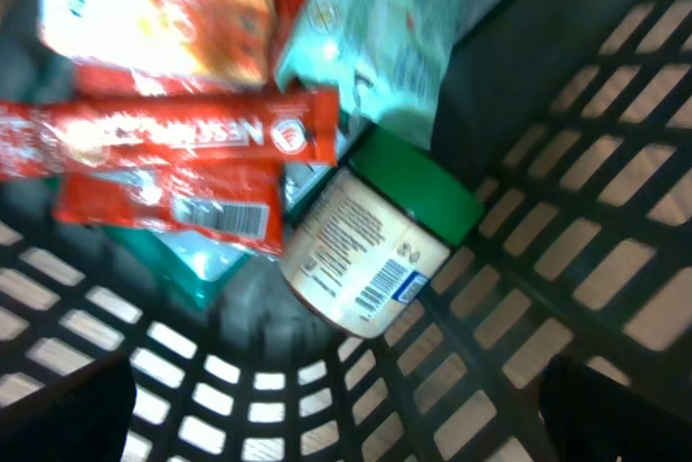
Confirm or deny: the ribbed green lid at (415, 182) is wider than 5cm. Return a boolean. False
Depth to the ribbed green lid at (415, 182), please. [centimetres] 18.8cm.
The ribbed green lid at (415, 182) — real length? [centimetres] 6.5cm.
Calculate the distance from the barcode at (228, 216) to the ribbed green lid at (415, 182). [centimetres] 9.1cm.
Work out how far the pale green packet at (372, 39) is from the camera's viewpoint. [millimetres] 189mm.
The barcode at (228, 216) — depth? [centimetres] 20.7cm.
